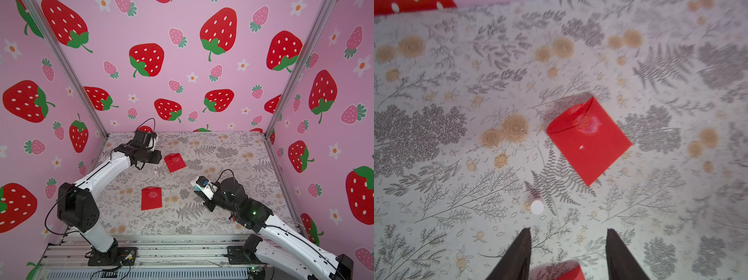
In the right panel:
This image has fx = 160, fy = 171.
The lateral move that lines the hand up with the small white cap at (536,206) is 2.1 inches left.
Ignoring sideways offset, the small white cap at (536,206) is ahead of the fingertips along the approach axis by 4.3 inches.
